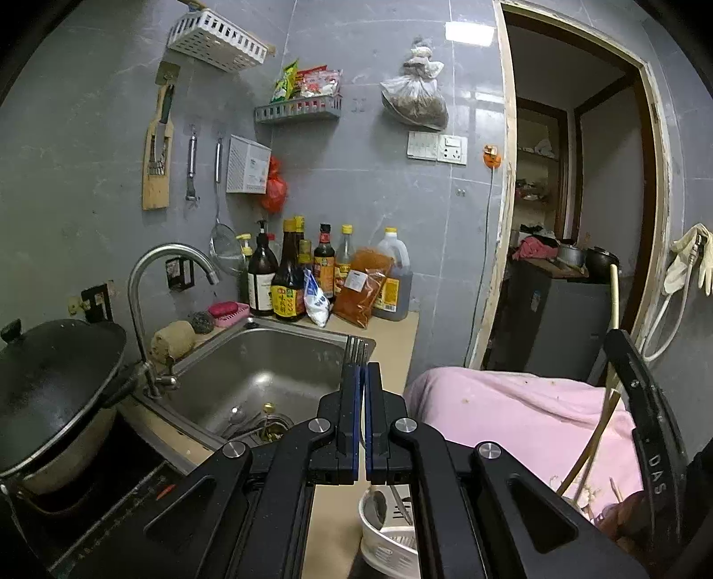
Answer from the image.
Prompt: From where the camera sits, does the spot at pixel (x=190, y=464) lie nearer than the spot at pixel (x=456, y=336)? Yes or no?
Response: Yes

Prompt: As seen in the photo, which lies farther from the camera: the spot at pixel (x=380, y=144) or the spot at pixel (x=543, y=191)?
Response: The spot at pixel (x=543, y=191)

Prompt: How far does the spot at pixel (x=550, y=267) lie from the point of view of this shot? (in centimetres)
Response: 110.3cm

